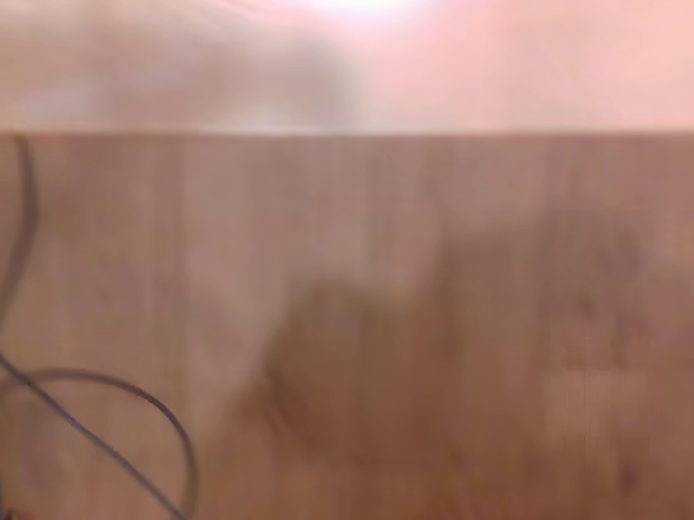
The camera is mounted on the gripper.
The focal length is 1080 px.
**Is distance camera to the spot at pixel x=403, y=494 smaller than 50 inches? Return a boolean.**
true

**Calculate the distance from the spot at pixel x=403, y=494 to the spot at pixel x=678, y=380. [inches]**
7.6 inches

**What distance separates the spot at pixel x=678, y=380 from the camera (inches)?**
27.7 inches

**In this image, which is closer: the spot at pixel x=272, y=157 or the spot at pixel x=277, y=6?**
the spot at pixel x=277, y=6

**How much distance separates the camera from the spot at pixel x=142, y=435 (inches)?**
26.8 inches

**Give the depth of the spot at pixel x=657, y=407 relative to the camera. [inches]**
27.8 inches

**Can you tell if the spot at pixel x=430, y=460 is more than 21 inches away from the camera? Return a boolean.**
true

